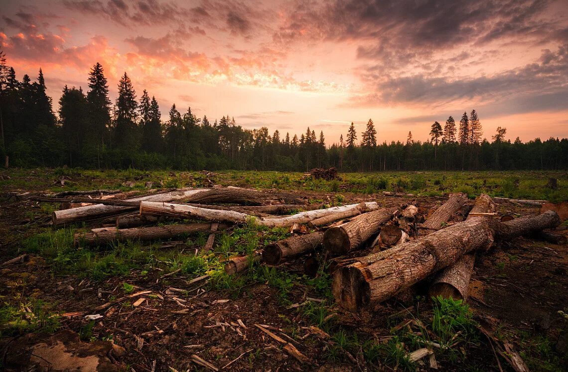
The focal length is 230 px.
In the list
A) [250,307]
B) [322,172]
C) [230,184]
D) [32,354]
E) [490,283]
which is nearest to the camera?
[32,354]

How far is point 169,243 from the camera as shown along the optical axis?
5910 mm

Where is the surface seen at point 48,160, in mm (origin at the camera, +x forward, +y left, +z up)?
(39219, 39388, 4326)

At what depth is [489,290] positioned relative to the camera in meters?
4.03

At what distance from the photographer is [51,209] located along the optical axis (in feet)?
28.5

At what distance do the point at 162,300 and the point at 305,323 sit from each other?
90.5 inches

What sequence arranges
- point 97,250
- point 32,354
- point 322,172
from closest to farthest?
point 32,354 → point 97,250 → point 322,172

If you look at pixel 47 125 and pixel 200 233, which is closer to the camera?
pixel 200 233

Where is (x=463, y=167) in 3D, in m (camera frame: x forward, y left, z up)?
(66.69, -50.85, 5.23)

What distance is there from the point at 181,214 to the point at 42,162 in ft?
157

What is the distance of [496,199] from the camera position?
1271cm

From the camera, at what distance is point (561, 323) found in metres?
3.12

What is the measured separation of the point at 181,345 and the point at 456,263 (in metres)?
4.55

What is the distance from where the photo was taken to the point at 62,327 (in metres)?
2.99

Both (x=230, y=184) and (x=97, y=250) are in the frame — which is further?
(x=230, y=184)

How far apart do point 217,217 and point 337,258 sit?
3638mm

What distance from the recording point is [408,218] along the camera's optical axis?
707 centimetres

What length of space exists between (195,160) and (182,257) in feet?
179

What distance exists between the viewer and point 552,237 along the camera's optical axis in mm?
6457

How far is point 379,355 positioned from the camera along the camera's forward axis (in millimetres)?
2641

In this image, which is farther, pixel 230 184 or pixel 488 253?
pixel 230 184

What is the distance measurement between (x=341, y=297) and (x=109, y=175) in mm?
22550

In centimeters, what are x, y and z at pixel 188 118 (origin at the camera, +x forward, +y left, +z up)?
(6028, 2448, 1739)
